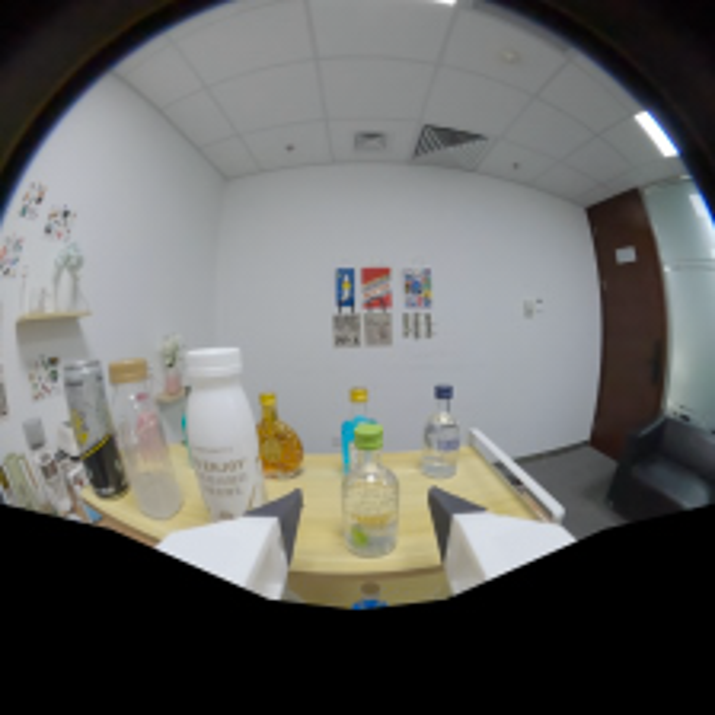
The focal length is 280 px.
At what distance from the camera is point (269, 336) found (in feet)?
6.40

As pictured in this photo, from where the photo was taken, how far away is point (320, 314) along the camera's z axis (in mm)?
1935

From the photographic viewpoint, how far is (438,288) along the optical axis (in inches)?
75.62

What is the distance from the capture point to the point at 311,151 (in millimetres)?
1607

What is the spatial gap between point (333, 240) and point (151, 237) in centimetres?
125.0

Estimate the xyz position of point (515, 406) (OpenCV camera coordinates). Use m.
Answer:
(1.303, 0.393, 2.023)

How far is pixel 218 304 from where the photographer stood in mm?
1920

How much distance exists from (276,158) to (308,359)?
1.59m

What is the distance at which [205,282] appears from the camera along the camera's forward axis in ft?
5.74

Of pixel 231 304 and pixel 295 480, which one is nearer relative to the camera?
pixel 295 480

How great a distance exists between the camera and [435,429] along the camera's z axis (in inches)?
10.49

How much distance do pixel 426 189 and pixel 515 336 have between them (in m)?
1.35

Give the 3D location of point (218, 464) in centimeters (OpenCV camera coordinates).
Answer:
(-8.9, 6.7, 15.4)

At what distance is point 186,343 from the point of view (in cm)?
153.3

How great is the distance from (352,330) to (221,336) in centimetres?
100.0

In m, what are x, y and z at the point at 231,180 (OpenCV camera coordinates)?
(-1.067, -1.516, 1.809)

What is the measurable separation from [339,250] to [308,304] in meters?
0.45

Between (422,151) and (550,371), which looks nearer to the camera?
(422,151)

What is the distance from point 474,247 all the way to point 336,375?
1.43 m

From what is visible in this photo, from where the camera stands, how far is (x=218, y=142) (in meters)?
1.26

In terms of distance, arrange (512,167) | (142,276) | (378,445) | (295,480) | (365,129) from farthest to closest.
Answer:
(512,167) → (365,129) → (142,276) → (295,480) → (378,445)

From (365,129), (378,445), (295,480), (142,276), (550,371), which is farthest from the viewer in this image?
(550,371)

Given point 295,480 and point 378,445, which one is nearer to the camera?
point 378,445
